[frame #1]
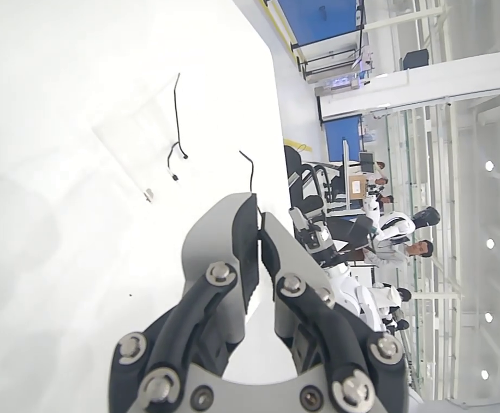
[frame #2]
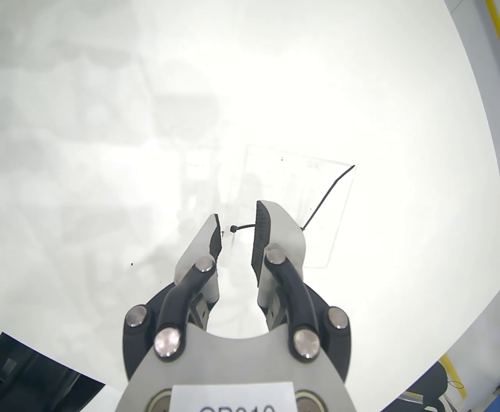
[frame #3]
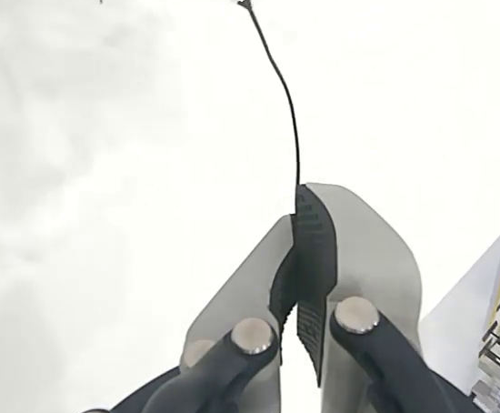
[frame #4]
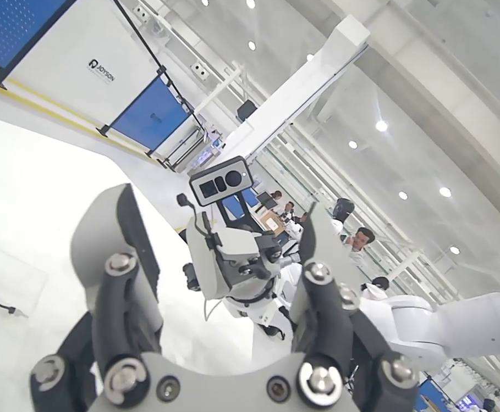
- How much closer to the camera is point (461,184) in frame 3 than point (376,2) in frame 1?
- 3.672m
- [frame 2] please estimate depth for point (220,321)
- 0.210m
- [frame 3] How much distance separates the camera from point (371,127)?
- 0.290m
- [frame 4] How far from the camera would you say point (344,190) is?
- 5.792m
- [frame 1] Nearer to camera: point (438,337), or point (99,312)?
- point (99,312)
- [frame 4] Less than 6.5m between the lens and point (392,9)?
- yes
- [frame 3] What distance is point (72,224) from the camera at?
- 0.204m
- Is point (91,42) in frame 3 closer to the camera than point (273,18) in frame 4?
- yes
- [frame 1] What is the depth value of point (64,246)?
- 0.185m
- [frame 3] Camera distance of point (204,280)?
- 0.274m
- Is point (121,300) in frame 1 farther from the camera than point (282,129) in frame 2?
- yes
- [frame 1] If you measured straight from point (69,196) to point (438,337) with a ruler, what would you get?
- 6.806m
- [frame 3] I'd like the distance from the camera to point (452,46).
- 0.296m
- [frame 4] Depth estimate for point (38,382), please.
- 0.061m
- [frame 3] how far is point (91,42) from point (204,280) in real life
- 0.152m
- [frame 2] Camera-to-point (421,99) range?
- 0.200m
